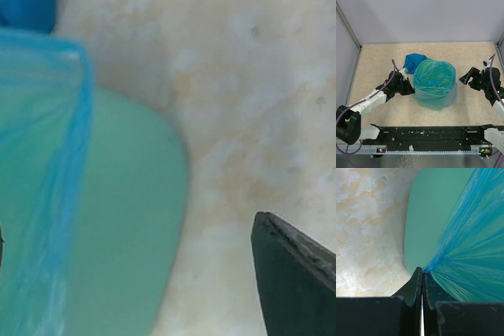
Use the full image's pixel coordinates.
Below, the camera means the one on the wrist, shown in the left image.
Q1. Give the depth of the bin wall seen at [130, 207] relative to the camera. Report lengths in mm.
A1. roughly 295 millimetres

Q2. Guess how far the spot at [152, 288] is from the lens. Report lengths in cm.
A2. roughly 33.8 centimetres

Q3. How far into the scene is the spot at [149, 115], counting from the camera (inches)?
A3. roughly 13.2 inches

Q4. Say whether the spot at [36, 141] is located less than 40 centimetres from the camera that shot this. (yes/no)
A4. yes

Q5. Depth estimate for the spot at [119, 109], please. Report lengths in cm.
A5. roughly 30.9 centimetres

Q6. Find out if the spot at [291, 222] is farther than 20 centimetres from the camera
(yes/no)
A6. yes

